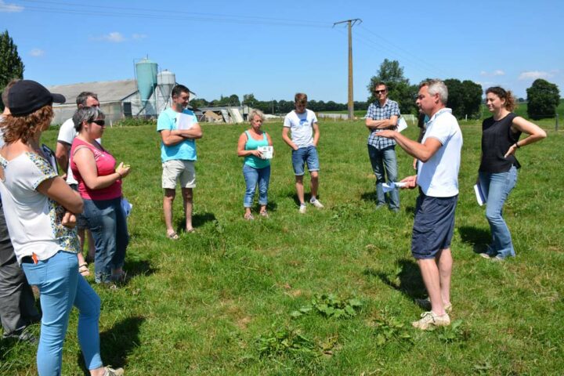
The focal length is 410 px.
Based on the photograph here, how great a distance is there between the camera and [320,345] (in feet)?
12.3

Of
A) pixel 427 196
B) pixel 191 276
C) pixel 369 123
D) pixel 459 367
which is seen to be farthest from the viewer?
pixel 369 123

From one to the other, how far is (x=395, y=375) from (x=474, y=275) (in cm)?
228

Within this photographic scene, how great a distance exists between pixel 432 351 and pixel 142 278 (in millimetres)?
3349

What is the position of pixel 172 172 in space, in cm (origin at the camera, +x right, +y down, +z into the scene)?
(-163, -23, 615)

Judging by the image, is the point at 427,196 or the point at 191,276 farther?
the point at 191,276

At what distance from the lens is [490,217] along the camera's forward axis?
18.1ft

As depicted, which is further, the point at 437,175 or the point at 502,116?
the point at 502,116

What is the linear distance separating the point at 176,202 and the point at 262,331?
16.3ft

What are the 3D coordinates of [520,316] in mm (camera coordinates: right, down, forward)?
(2397, 1295, 4152)

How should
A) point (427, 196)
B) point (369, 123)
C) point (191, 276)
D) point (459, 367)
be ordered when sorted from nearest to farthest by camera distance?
point (459, 367)
point (427, 196)
point (191, 276)
point (369, 123)

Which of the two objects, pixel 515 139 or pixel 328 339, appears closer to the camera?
pixel 328 339

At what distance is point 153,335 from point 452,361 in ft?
8.81

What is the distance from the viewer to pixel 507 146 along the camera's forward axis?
5465 mm

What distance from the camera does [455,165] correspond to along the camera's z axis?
391cm

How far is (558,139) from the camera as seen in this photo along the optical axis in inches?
764

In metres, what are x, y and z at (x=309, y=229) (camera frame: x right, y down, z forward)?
(0.46, 0.68, 6.82)

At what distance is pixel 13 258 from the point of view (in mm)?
3709

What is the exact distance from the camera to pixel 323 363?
3.45 metres

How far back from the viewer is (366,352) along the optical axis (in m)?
3.60

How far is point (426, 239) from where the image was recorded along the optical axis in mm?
3967

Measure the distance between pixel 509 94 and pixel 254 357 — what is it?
184 inches

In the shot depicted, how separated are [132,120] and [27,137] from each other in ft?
133
